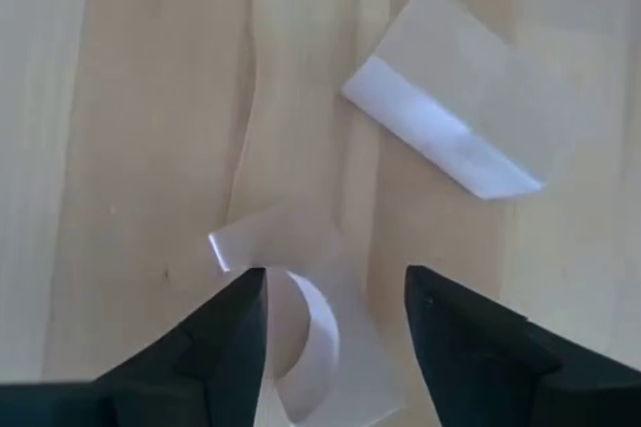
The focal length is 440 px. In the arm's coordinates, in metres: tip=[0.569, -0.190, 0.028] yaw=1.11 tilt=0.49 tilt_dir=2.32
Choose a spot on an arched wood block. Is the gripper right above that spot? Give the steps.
Arched wood block: pixel (302, 336)
Spot straight below the gripper: (321, 286)
Gap right in the image ~ -0.002 m
Gap up in the image ~ -0.017 m
Image right, in the arm's axes = (cos(yaw), sin(yaw)) = (cos(1.11), sin(1.11)) = (0.445, 0.896)
Image up, in the arm's axes = (-sin(yaw), cos(yaw)) = (-0.896, 0.445)
Move = gap right * image right + gap up * image up = -0.002 * (0.445, 0.896) + (-0.017) * (-0.896, 0.445) = (0.014, -0.009) m
Target = tip + move = (0.569, -0.190) + (0.014, -0.009) = (0.583, -0.199) m
Distance to move = sqrt(0.014**2 + (-0.009)**2) = 0.017 m
Lined up (within 0.02 m)? 0.017 < 0.02, so yes
